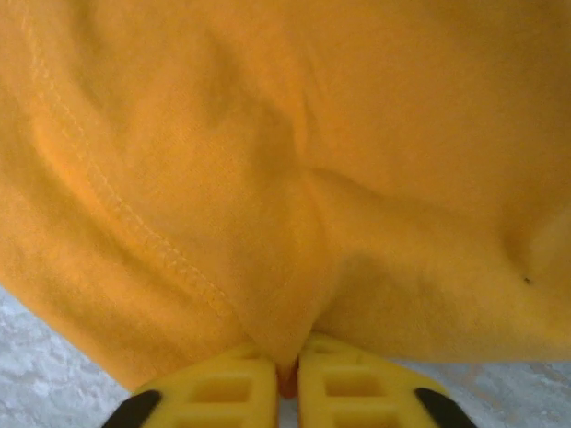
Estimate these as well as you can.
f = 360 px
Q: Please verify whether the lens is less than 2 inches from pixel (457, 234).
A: No.
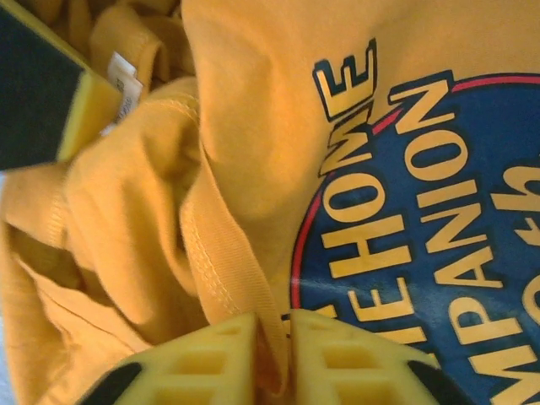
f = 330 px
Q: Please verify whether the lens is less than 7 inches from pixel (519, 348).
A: Yes.
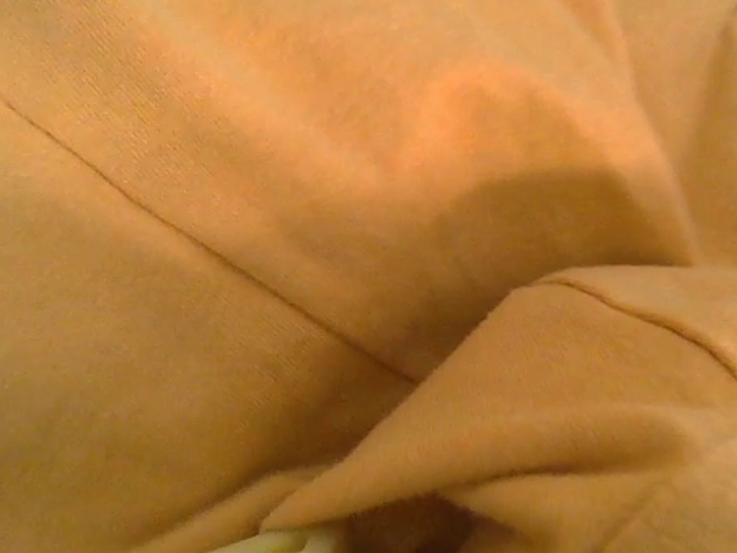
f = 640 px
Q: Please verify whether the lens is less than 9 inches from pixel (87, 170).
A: Yes.
